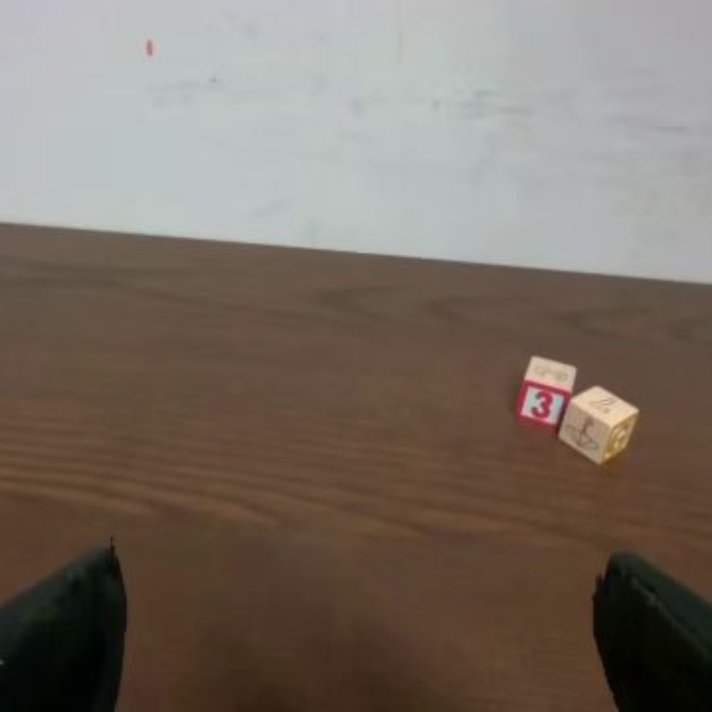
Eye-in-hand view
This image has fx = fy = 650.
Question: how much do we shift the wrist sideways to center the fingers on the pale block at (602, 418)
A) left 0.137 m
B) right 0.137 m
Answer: B

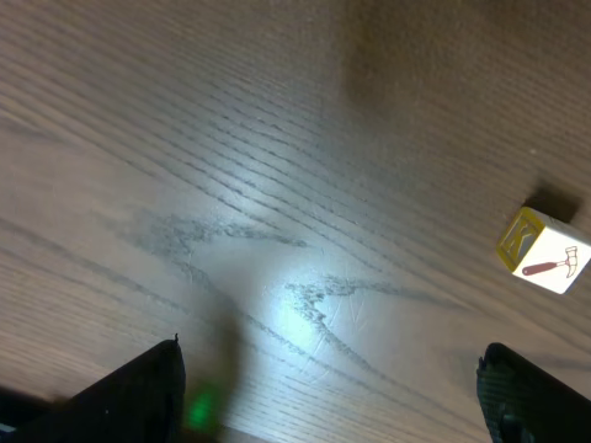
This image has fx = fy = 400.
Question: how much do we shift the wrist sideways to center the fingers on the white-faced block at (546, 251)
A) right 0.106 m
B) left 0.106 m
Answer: A

